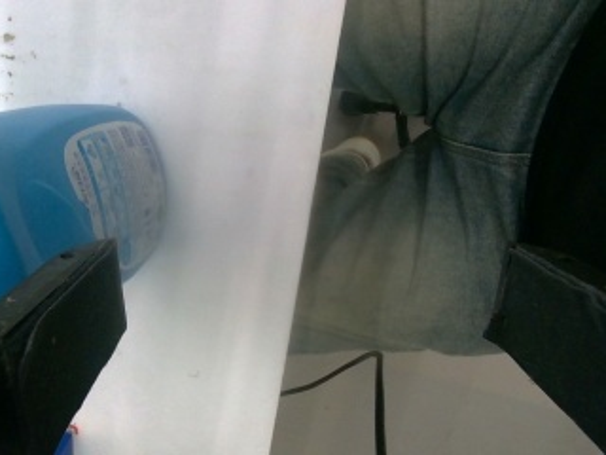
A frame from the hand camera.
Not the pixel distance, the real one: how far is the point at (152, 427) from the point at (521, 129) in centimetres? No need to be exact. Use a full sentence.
The distance from the point at (152, 427) to the point at (521, 129) is 37 centimeters.

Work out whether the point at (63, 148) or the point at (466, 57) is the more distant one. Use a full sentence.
Of the point at (63, 148) and the point at (466, 57), the one farther from the camera is the point at (466, 57).

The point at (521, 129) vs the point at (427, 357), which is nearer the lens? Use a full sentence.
Between the point at (521, 129) and the point at (427, 357), the one that comes first in depth is the point at (521, 129).

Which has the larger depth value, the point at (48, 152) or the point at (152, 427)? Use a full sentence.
Of the point at (48, 152) and the point at (152, 427), the one with the larger depth is the point at (152, 427).

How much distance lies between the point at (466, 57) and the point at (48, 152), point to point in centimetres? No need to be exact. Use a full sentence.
As the crow flies, the point at (466, 57) to the point at (48, 152) is 33 centimeters.

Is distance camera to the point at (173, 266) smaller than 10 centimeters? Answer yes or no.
No.

